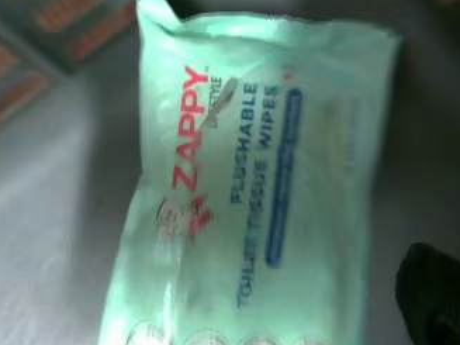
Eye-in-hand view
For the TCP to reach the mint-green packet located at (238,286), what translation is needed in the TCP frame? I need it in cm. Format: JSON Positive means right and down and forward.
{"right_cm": 1.8, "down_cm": 3.1, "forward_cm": 2.3}

